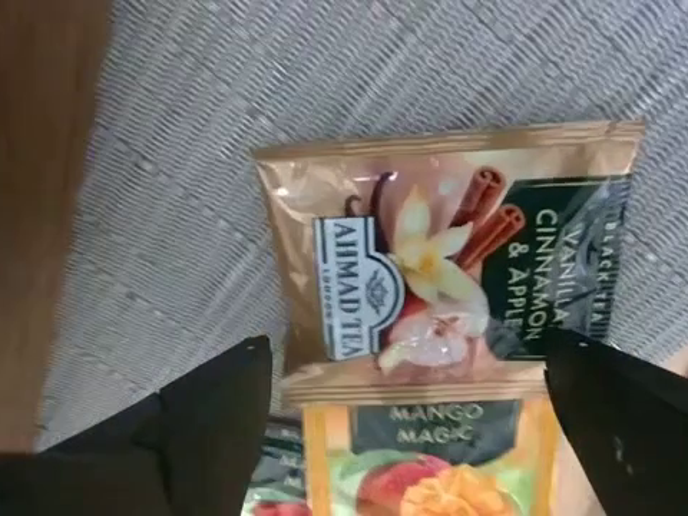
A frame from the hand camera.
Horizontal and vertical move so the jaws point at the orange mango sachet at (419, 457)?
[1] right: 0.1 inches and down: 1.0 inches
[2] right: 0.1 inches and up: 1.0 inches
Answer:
1
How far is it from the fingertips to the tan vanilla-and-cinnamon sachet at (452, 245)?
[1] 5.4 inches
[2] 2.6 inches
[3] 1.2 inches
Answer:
3
